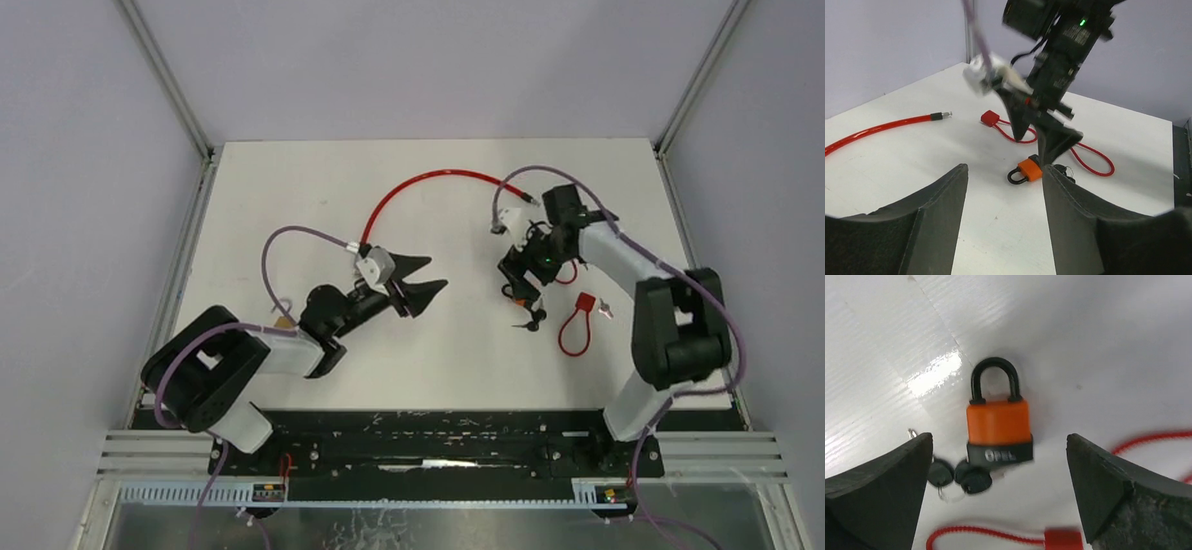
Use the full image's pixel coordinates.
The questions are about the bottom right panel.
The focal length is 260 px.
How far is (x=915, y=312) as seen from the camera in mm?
163

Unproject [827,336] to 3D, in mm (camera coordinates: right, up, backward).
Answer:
(-123, 52, -170)

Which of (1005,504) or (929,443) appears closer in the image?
(929,443)

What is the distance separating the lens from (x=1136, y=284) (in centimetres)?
15.3

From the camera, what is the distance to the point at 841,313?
0.164 metres

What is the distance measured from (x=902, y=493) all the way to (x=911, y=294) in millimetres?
123

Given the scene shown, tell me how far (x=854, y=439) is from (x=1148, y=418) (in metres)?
0.222

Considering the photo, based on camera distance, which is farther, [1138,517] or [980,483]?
[980,483]

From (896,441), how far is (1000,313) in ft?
0.407

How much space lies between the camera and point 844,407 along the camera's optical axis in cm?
19.0

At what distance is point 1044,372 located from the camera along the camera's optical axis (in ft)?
0.575

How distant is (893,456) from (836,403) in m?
0.122

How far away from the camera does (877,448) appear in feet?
0.667

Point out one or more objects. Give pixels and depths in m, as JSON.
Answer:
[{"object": "orange padlock", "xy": [998, 423], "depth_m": 0.168}]

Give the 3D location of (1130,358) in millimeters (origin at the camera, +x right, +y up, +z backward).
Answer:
(79, 35, -170)

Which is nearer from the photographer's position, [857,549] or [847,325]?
[857,549]

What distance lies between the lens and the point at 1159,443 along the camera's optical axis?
0.193 m

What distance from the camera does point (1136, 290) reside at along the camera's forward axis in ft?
0.506
